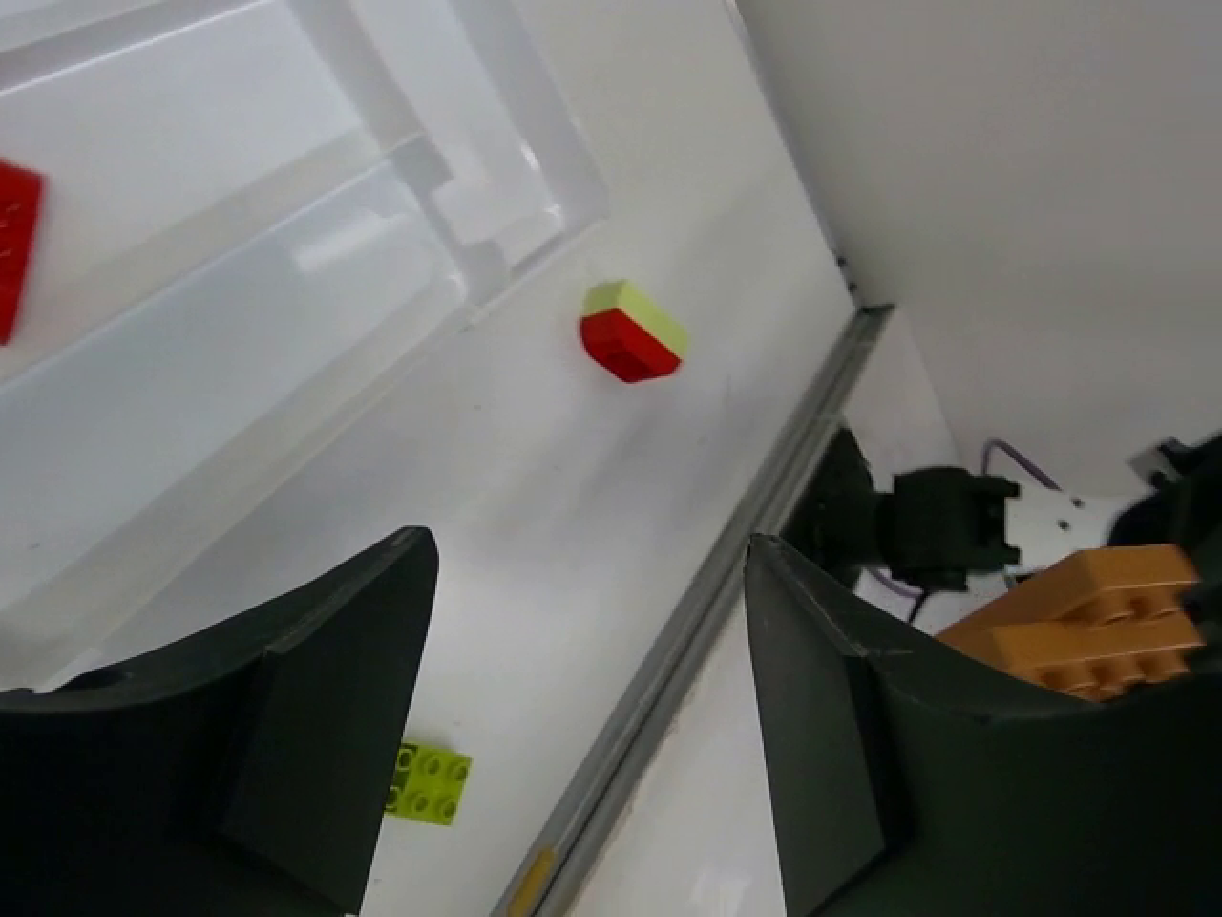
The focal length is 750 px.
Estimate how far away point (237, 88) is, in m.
0.314
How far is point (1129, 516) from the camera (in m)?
0.241
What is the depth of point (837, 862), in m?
0.086
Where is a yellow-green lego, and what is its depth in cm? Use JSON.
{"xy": [430, 774], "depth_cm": 33.9}
